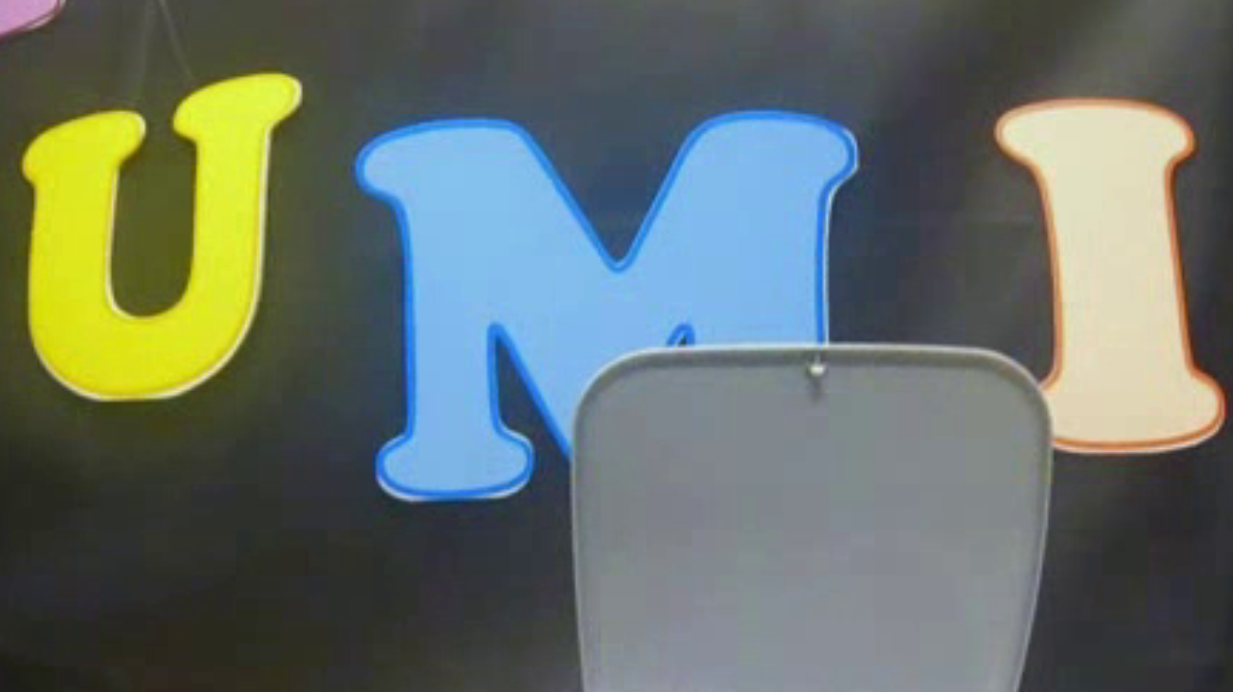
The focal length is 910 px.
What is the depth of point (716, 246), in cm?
60.6
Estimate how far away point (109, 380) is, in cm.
67.2
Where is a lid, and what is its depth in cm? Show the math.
Location: (804, 479)
Edges: (576, 553), (1040, 553)
Size in pixels = 1040 - 576 = 464 px
True size ≈ 19.7 cm
Distance from the camera = focal length * true size / size in pixels = 910 * 19.7 / 464 = 38.6 cm
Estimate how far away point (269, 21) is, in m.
0.631
